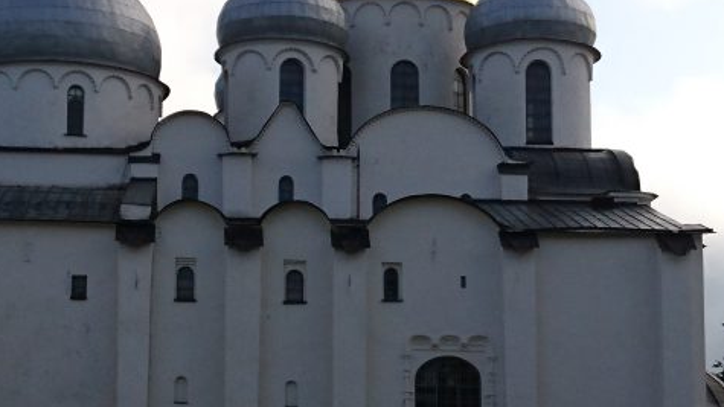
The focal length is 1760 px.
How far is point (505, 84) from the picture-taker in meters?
45.7

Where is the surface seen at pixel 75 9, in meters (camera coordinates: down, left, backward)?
(-4.83, 7.15, -43.96)

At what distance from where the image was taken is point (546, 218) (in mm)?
41608

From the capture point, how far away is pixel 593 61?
46569 mm

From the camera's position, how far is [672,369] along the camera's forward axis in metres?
40.4

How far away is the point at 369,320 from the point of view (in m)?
40.5

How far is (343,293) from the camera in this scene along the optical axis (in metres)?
40.2

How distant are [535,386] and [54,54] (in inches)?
566

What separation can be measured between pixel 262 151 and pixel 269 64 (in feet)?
10.5

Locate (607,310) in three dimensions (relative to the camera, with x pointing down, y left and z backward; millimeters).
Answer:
(2492, -5732, -41071)

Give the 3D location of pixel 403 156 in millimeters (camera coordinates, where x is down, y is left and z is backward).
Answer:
(-1145, -998, -42690)

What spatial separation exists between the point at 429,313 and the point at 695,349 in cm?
624

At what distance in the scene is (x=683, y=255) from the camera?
40913mm

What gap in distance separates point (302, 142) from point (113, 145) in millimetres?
4784

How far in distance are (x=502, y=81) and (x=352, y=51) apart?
4.35 m

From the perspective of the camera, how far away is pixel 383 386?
40.3m

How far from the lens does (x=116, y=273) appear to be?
40147mm

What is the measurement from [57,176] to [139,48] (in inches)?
165
